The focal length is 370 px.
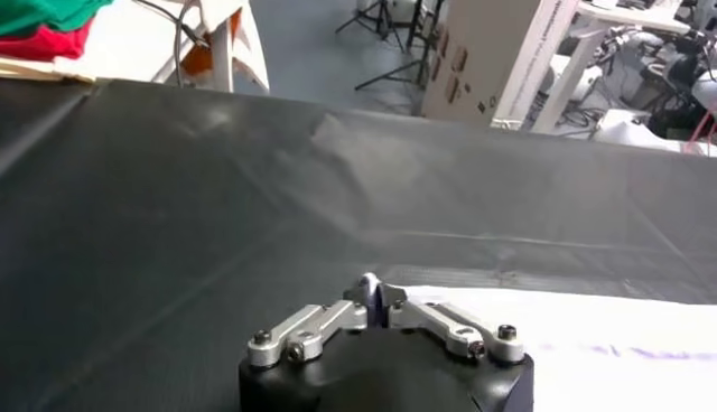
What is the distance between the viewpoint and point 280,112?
360 mm

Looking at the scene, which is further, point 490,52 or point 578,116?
point 578,116

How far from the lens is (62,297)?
0.195 m

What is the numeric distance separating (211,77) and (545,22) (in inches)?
35.08

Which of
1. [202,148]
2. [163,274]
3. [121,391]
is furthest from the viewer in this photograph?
[202,148]

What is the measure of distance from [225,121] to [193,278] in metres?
0.171

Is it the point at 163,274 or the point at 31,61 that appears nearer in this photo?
the point at 163,274

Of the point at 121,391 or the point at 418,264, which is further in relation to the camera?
the point at 418,264

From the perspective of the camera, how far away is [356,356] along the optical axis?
0.504ft

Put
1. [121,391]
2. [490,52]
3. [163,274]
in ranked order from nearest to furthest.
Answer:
[121,391] → [163,274] → [490,52]

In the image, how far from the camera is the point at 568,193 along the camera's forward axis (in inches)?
13.36

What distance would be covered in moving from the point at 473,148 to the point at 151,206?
0.287 m

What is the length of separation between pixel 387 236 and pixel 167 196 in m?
0.158

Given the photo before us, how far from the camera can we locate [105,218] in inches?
9.33

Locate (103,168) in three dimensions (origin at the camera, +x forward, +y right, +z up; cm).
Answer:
(26.9, -18.9, 2.9)

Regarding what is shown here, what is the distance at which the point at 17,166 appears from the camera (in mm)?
258

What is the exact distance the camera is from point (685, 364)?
22.5cm

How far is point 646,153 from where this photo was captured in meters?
0.419

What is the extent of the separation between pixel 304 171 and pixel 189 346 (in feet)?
0.517

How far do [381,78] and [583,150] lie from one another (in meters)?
2.046

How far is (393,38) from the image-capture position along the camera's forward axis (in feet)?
9.777

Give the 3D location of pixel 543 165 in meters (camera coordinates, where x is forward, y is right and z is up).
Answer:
(0.366, 0.184, 0.042)

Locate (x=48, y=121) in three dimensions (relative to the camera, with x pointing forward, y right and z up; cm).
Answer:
(29.8, -25.4, 7.0)
